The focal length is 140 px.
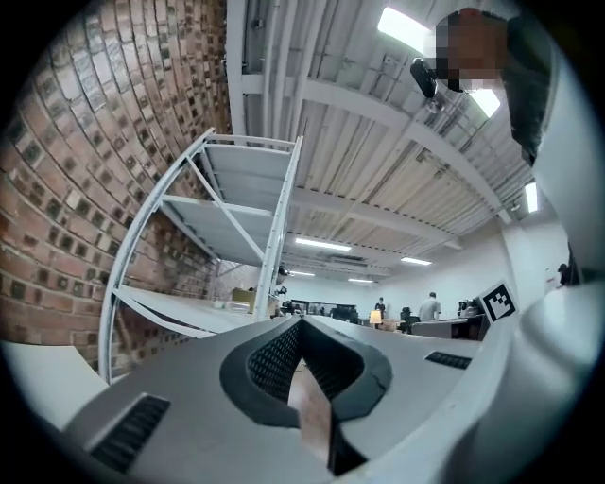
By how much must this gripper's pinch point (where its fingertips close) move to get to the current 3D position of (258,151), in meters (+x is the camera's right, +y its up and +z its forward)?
(-0.250, 0.545, 0.593)

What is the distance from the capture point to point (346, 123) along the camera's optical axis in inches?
52.69

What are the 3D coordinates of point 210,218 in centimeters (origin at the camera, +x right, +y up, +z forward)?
(-42.5, 9.8, 59.3)

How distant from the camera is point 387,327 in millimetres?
1438

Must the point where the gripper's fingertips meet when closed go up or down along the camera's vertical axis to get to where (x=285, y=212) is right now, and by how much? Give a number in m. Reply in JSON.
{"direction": "up", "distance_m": 0.152}

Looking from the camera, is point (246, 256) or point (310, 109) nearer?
point (246, 256)

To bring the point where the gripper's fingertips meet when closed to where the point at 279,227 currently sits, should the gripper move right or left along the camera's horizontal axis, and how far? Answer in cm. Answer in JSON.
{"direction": "left", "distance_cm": 8.3}

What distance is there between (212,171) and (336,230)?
113.79 inches

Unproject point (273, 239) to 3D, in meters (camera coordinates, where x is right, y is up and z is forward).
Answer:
(-0.089, 0.001, 0.440)

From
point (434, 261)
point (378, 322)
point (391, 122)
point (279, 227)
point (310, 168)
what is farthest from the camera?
point (434, 261)

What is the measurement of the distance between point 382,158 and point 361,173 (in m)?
0.374

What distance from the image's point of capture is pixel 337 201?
7.741ft

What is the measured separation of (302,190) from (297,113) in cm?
134.9

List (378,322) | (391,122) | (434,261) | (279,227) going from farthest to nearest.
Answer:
(434,261), (378,322), (391,122), (279,227)

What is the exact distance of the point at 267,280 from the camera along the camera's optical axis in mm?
386

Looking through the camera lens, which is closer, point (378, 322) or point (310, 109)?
point (310, 109)

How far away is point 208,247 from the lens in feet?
3.238

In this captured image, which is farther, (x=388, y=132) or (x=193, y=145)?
(x=388, y=132)

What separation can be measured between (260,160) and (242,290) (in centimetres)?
81.7

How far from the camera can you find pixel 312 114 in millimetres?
1309

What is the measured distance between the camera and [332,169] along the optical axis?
1.955 m

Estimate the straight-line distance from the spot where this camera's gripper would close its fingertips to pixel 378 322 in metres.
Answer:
2.051

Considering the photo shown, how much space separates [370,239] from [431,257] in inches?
92.06

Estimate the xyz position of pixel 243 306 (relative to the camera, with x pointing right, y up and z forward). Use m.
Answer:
(-0.327, -0.374, 0.722)

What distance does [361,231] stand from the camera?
321.8 cm

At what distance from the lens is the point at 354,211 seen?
2.378 metres

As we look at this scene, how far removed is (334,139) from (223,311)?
2032mm
